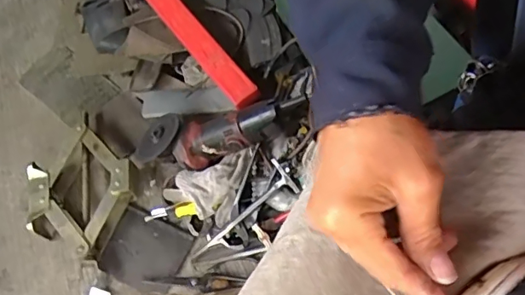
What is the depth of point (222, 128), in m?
0.791
